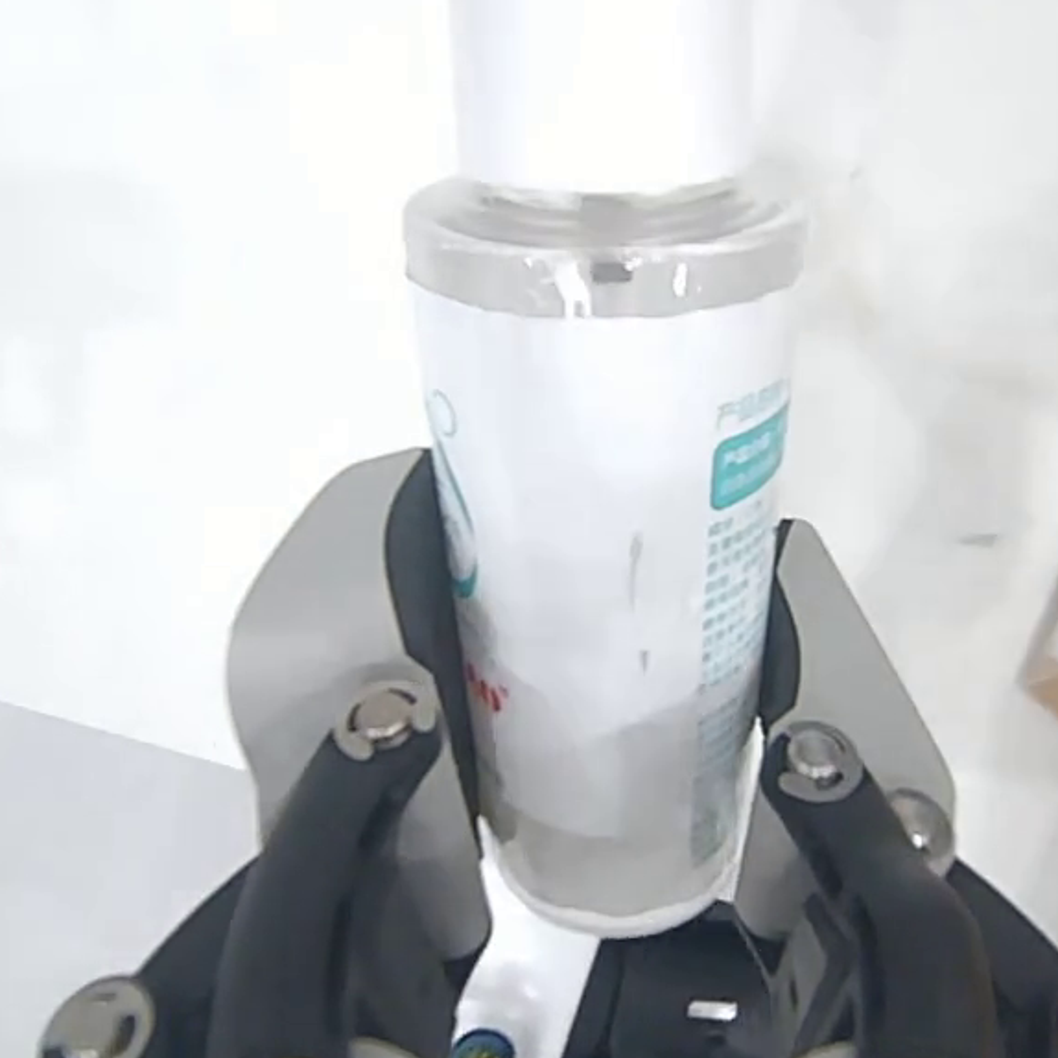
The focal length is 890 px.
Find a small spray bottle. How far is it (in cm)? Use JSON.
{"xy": [598, 275], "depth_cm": 7.7}
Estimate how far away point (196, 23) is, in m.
0.221
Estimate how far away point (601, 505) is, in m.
0.089
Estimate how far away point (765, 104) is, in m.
0.240
